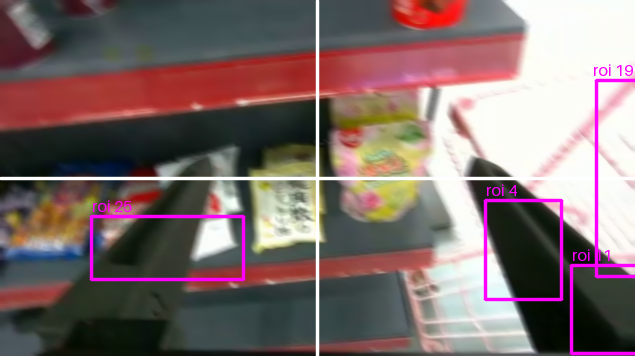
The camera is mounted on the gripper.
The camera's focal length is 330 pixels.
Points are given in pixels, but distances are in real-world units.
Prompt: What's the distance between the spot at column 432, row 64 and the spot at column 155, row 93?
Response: 25.3 cm

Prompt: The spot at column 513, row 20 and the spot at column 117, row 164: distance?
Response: 80.1 cm

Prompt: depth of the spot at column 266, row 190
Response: 68.2 cm

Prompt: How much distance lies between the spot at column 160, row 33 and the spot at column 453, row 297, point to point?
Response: 104.4 cm

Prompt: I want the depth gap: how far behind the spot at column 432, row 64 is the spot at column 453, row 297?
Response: 73.1 cm

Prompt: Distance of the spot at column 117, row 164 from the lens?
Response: 76.8 cm

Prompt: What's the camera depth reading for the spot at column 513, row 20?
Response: 29.1 cm

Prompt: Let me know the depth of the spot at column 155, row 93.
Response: 30.1 cm

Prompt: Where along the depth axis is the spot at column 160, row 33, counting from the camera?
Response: 33.3 cm

